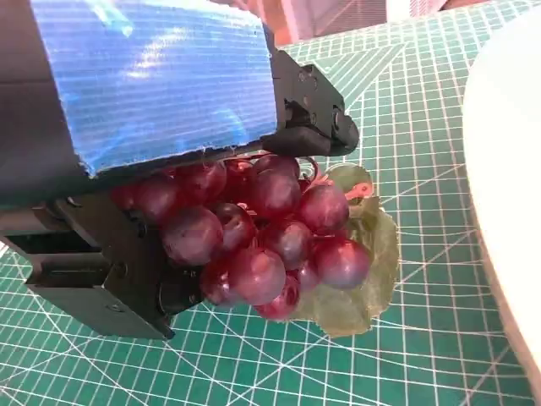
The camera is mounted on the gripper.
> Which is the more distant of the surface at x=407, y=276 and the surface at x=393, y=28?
surface at x=393, y=28
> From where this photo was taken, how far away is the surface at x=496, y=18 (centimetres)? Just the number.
26.5
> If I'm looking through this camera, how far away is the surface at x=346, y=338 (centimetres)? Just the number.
13.4
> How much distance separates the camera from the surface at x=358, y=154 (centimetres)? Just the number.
20.5
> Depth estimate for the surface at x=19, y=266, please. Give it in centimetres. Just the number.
23.3
